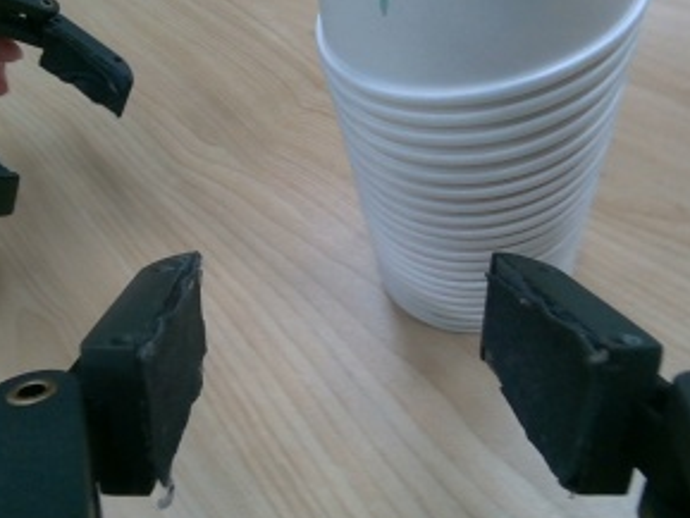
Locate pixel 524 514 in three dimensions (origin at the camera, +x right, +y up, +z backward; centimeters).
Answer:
(5.2, -7.5, -15.5)

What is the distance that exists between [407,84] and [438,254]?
57mm

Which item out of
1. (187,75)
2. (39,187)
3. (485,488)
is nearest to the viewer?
(485,488)

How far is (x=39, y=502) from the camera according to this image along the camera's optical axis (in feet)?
0.158

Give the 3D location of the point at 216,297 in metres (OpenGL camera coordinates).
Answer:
(-0.056, -0.017, -0.221)

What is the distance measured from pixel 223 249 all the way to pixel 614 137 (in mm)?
176

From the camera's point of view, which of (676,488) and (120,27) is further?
(120,27)

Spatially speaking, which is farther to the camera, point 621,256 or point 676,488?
point 621,256

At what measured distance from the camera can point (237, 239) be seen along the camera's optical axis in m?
0.237

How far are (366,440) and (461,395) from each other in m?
0.036

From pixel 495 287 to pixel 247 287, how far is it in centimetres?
14.3

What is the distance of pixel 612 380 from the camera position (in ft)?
0.235

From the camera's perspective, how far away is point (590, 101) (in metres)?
0.113

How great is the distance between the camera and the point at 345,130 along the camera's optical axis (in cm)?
13.9

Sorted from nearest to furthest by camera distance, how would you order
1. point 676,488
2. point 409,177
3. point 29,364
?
point 676,488 → point 409,177 → point 29,364

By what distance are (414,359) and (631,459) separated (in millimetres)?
115

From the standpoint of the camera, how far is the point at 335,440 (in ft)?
0.581

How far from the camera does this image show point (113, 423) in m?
0.067

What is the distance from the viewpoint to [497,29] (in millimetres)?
97

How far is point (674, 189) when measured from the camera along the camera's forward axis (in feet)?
0.680

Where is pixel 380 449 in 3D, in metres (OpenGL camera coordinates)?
(0.011, -0.063, -0.173)

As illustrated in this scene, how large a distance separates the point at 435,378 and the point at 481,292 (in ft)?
0.123

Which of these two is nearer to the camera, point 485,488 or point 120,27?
point 485,488
